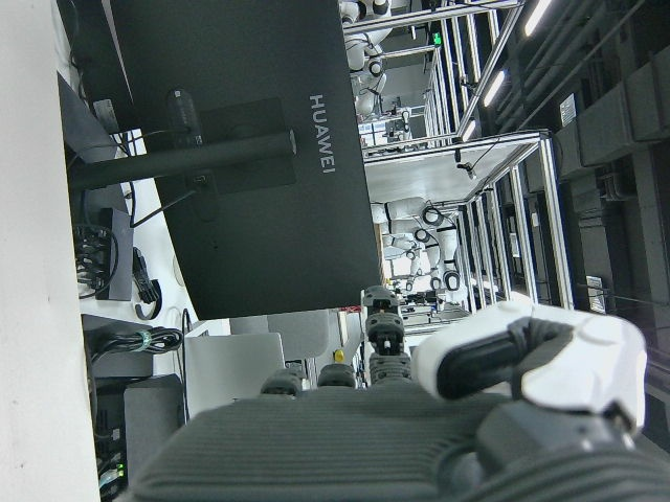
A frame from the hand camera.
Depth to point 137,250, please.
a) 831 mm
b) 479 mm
a) 831 mm
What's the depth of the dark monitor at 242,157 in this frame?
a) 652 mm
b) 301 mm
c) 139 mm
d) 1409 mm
a) 652 mm
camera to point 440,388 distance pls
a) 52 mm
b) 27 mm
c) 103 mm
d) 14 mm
c) 103 mm
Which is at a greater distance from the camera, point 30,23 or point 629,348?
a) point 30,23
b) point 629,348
a) point 30,23
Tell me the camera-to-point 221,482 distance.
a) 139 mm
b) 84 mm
b) 84 mm
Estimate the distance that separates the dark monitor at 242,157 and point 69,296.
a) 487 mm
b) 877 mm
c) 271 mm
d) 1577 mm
c) 271 mm
